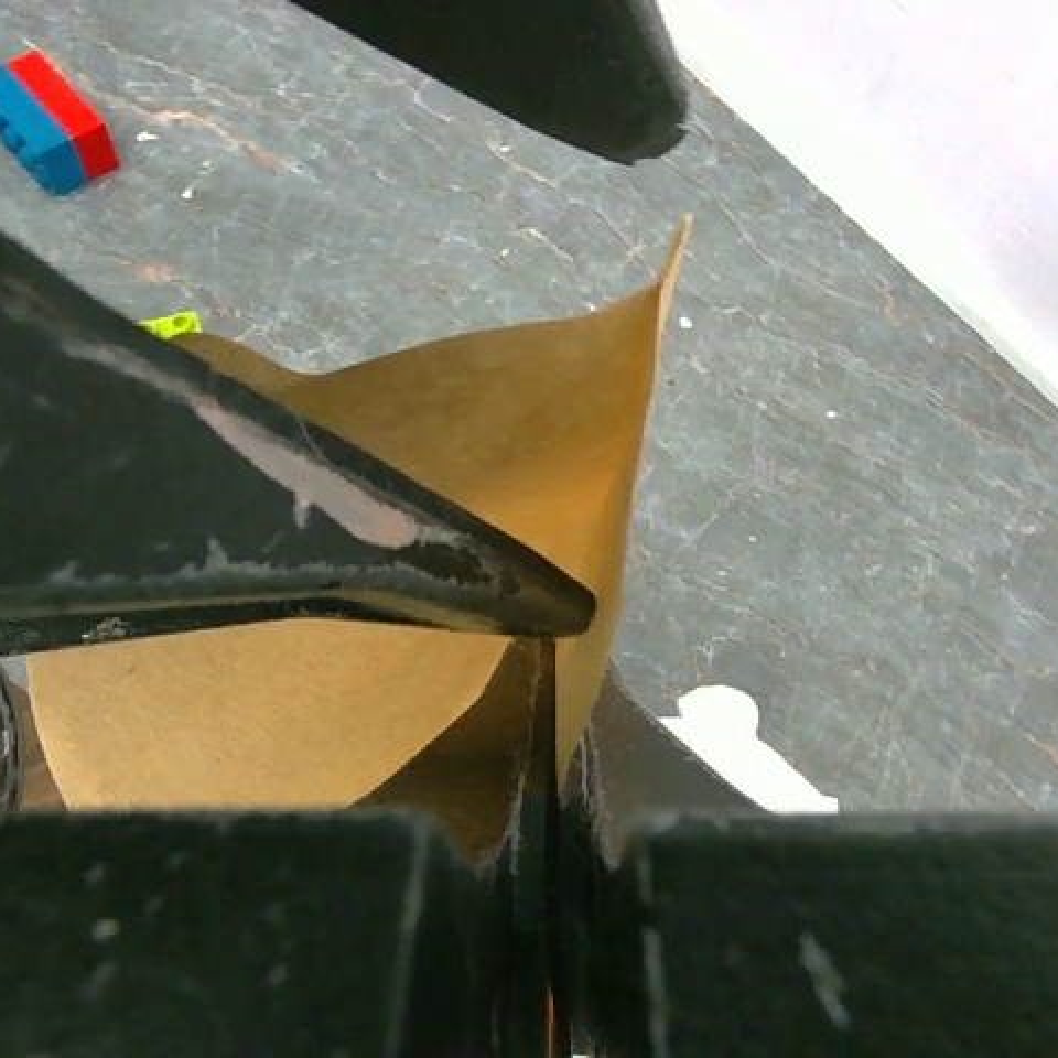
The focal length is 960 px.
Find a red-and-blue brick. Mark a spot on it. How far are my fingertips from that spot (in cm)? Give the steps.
Where the fingertips would meet: pixel (558, 639), depth ~ 15.0 cm
Red-and-blue brick: pixel (45, 122), depth ~ 49.4 cm
Ahead = object depth - fingertip depth = 49.4 - 15.0 = 34.4 cm
Right of the fingertips ~ -27.2 cm
Down from the fingertips ~ -23.1 cm
Distance = sqrt(ahead**2 + right**2 + down**2) = sqrt(34.4**2 + (-27.2)**2 + (-23.1)**2) = 49.6 cm
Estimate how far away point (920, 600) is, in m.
0.503
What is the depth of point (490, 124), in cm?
58.5
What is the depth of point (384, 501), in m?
0.071
